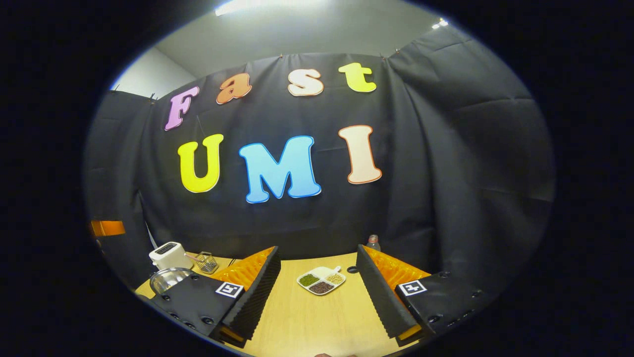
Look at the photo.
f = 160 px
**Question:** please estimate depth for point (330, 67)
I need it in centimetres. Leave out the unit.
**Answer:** 69.1

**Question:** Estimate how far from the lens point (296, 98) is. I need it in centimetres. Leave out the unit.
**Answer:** 68.7

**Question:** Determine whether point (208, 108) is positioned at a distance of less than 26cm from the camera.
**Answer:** nope

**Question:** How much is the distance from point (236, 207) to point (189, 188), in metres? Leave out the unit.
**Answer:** 0.325

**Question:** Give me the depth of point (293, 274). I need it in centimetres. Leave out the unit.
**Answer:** 55.9

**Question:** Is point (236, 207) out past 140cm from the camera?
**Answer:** nope

